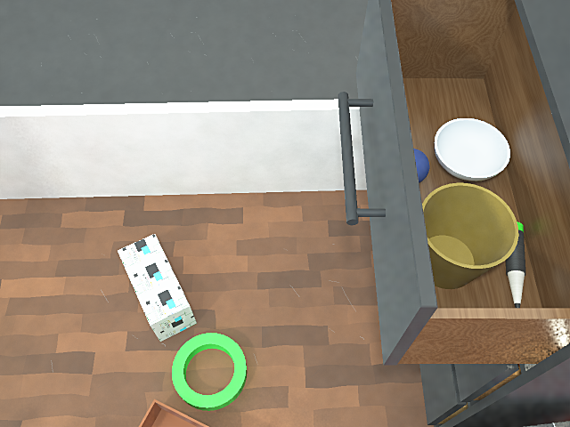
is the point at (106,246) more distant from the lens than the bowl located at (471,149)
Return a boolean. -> True
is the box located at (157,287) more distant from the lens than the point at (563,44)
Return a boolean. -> True
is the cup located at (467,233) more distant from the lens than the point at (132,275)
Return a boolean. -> False
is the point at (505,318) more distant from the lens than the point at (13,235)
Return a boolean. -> False
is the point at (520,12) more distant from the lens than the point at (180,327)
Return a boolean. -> False
